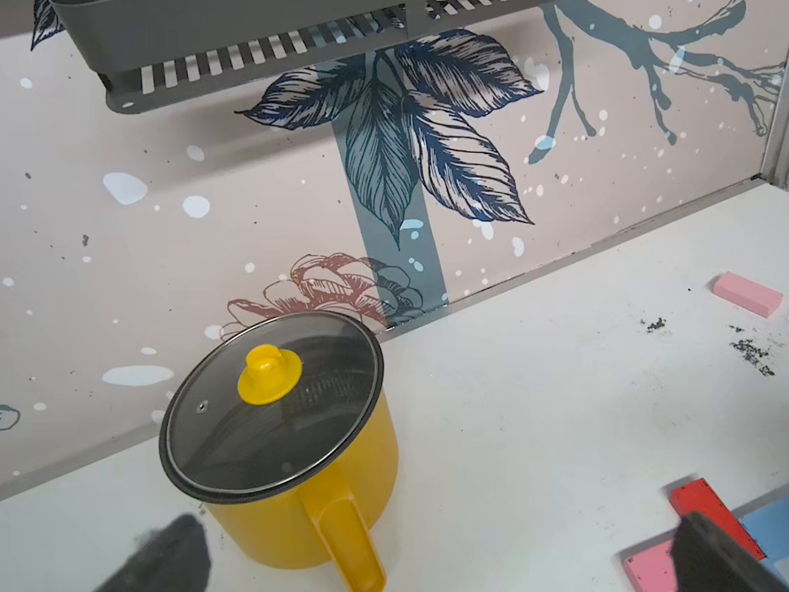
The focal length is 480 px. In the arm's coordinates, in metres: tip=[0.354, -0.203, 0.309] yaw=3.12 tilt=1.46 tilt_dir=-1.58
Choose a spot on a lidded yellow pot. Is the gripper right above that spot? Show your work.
Lidded yellow pot: at (288, 459)
Where the gripper would land: below the image
Offset right in the image ≈ -0.124 m
Offset up in the image ≈ 0.149 m
Image right, in the arm's axes = (cos(yaw), sin(yaw)) = (cos(3.12), sin(3.12)) = (-1.000, 0.022)
Image up, in the arm's axes = (-sin(yaw), cos(yaw)) = (-0.022, -1.000)
Move = offset right × image right + offset up × image up = -0.124 × (-1.000, 0.022) + 0.149 × (-0.022, -1.000) = (0.121, -0.152) m
New position = tip + move = (0.354, -0.203) + (0.121, -0.152) = (0.475, -0.355) m
Length of the move = √(0.121² + (-0.152)²) = 0.194 m
Lined up (within 0.02 m)? 0.194 ≥ 0.02, so no
